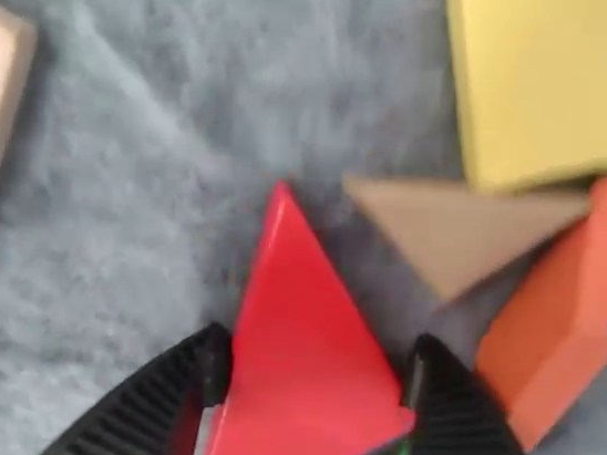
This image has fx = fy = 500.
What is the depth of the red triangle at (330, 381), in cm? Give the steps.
Real size ≈ 4.1 cm
Opposite edges: (233, 357), (401, 399)
Apparent size = √((401 - 233)² + (399 - 357)²) = 173 px
Distance = focal length · real size / apparent size = 500 · 4.1 / 173 = 11.8 cm
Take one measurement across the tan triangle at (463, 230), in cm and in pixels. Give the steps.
Real size ≈ 2.5 cm
Opposite edges: (458, 297), (467, 184)
Apparent size = √((467 - 458)² + (297 - 184)²) = 113 px
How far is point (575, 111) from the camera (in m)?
0.087
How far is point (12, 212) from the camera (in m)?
0.107
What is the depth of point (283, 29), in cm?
9.0
